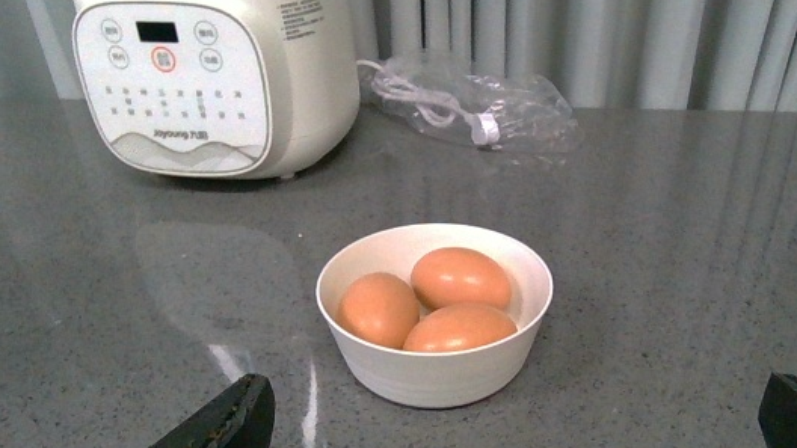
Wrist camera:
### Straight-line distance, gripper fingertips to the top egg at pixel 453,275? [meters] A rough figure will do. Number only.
0.23

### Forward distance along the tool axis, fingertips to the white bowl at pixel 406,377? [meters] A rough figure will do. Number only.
0.13

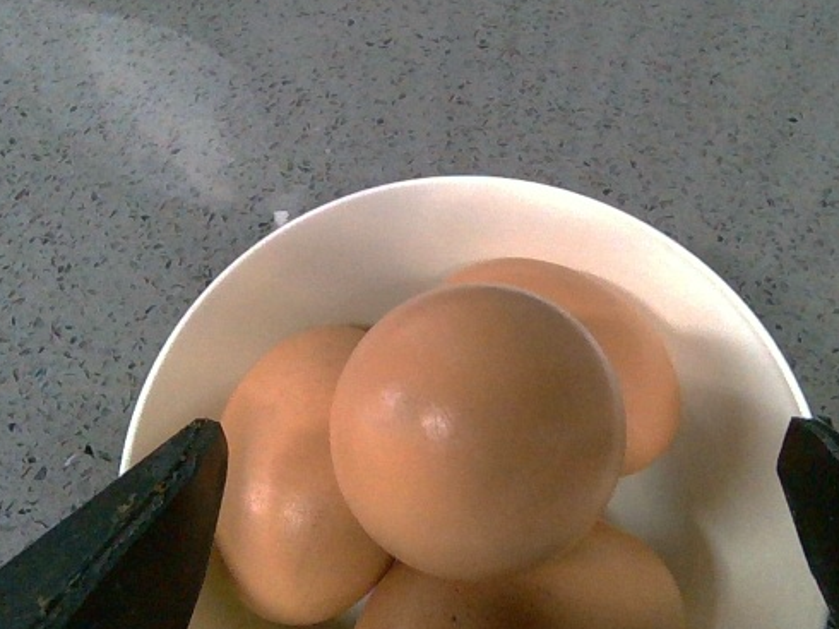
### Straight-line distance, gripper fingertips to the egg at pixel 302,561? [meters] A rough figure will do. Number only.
0.04

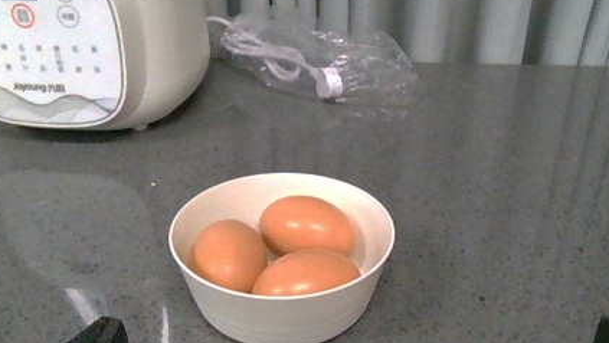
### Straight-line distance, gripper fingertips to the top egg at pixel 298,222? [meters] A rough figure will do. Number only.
0.23

